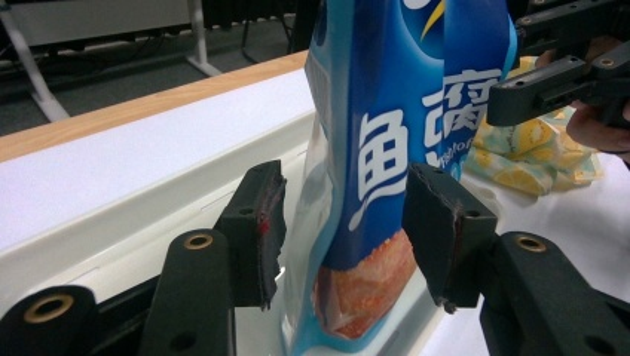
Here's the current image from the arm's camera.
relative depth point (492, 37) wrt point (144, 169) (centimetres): -15
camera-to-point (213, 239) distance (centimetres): 7
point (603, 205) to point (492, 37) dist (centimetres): 32
